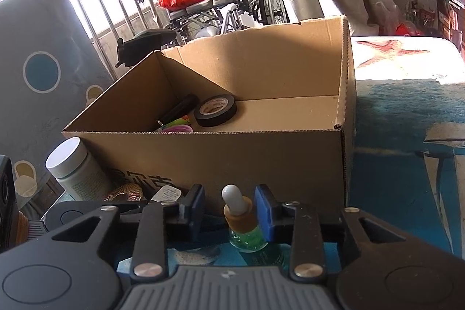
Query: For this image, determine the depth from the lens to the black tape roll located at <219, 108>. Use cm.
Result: 43.2 centimetres
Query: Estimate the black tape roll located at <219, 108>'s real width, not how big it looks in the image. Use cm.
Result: 6.5 centimetres
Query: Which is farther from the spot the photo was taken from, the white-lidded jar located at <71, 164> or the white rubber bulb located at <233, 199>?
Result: the white-lidded jar
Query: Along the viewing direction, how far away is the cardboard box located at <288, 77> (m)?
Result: 0.378 metres
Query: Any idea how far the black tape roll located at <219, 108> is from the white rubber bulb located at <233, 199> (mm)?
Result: 305 millimetres
